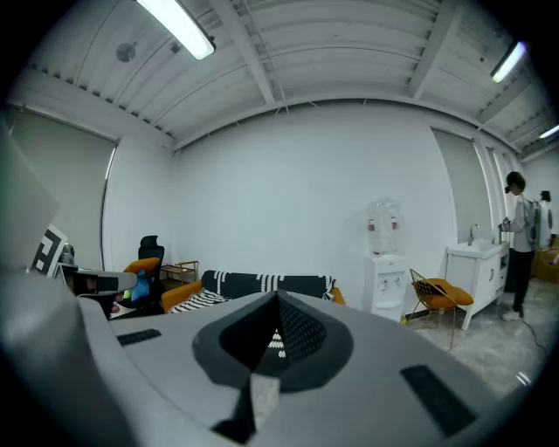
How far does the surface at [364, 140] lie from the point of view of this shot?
115.6 centimeters.

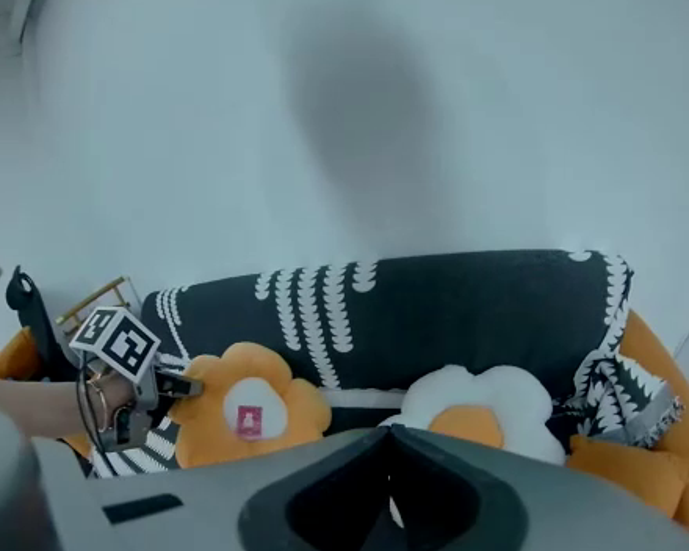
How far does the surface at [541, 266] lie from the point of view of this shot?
30.0 centimeters.

